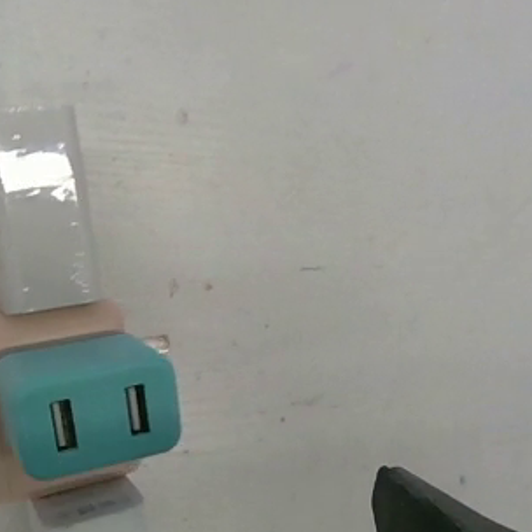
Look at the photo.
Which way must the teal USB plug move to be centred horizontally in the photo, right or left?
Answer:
right
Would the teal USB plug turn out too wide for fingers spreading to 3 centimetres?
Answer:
yes
